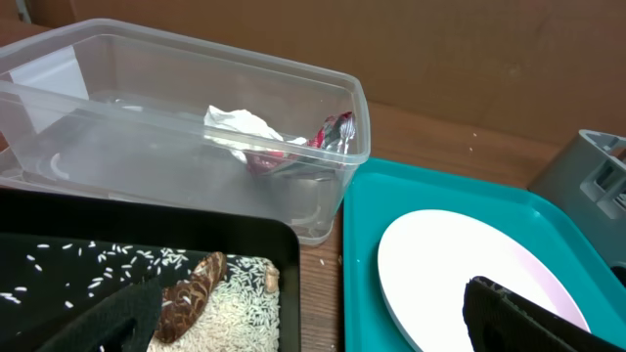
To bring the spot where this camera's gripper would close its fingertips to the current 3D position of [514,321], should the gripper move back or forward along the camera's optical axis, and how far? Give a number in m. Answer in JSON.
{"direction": "back", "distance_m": 0.023}

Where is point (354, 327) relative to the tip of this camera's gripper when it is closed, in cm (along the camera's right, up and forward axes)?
(3.2, -8.0, 14.5)

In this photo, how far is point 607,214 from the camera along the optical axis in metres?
0.366

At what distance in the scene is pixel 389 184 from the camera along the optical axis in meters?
0.407

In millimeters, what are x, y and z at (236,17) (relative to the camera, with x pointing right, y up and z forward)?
(-134, 276, 545)

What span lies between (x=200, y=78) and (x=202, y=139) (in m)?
0.194

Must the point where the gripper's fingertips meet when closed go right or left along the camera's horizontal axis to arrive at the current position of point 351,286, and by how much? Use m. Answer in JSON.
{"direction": "right", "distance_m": 0.033}

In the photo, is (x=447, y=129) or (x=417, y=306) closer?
(x=417, y=306)

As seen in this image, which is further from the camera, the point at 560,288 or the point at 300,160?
the point at 560,288

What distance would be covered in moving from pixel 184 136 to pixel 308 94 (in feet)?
0.632

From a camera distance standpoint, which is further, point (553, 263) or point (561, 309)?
point (553, 263)

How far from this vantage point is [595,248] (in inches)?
14.57

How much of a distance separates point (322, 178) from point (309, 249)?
0.081 m

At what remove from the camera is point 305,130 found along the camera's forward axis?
42.5 centimetres

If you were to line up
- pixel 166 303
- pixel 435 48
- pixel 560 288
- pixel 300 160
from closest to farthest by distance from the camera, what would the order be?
pixel 166 303, pixel 300 160, pixel 560 288, pixel 435 48

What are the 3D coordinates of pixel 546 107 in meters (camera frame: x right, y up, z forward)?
(0.436, 0.131, 0.591)

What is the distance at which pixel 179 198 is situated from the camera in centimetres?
28.3

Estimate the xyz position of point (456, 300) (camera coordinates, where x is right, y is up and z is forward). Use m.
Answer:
(0.126, -0.110, 0.280)

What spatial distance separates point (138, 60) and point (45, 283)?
0.270 m

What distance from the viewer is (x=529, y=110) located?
59.7cm

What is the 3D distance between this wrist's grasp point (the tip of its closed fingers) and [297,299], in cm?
13.4

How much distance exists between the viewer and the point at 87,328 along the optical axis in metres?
0.065

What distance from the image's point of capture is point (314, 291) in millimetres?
267

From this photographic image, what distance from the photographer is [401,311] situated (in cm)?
25.6

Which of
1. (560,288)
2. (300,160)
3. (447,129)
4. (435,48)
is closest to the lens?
(300,160)

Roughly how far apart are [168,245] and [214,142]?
10.1 centimetres

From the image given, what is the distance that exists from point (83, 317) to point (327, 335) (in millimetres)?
206
